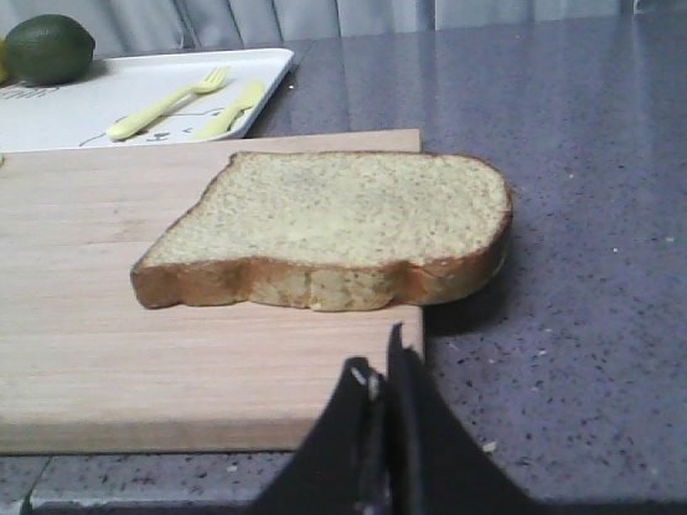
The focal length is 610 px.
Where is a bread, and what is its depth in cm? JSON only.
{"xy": [366, 230], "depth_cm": 24.7}
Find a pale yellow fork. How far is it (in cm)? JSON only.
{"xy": [125, 127], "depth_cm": 45.9}
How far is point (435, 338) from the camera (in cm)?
23.7
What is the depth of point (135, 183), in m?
0.350
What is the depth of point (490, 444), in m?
0.189
